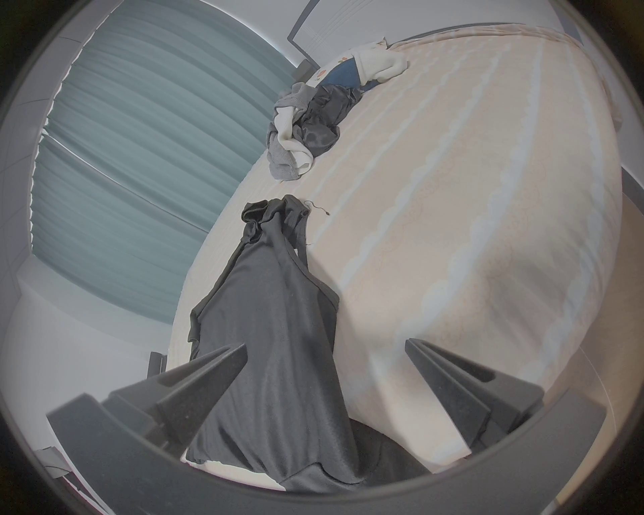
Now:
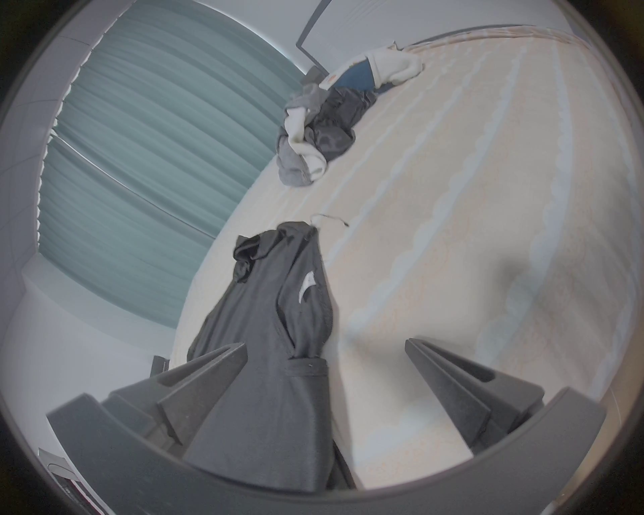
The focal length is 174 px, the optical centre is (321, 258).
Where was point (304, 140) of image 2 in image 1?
[292, 137]
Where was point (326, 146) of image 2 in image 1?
[312, 143]
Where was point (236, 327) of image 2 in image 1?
[232, 310]
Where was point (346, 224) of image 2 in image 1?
[327, 213]
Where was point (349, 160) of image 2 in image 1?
[332, 156]
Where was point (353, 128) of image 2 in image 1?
[339, 125]
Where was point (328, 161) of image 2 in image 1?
[314, 156]
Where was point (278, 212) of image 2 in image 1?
hidden
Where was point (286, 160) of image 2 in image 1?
[276, 155]
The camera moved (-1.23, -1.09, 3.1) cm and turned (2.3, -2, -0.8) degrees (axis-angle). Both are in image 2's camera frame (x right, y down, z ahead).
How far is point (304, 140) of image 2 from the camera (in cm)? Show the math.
In image 1: (292, 137)
Lens distortion: too large to triangulate
Depth by eye: about 29.3 cm
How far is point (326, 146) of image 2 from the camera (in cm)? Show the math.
In image 1: (312, 143)
Lens distortion: too large to triangulate
Depth by eye: about 29.2 cm
